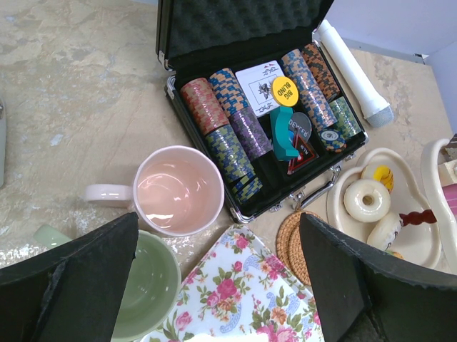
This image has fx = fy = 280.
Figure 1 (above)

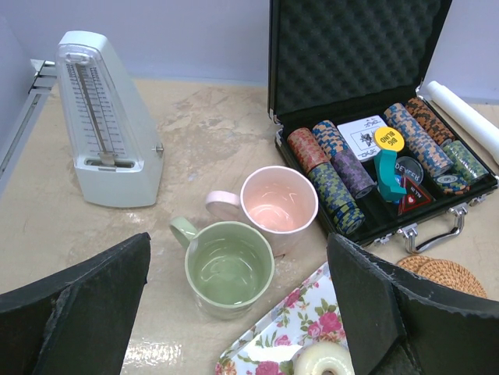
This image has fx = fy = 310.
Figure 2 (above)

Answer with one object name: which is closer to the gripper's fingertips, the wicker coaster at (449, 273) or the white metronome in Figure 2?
the white metronome
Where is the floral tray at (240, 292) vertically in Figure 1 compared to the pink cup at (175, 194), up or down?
down
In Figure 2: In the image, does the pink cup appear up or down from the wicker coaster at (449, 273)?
up
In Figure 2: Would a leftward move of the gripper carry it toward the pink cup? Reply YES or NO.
NO
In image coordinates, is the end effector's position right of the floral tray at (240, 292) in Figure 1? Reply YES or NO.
NO
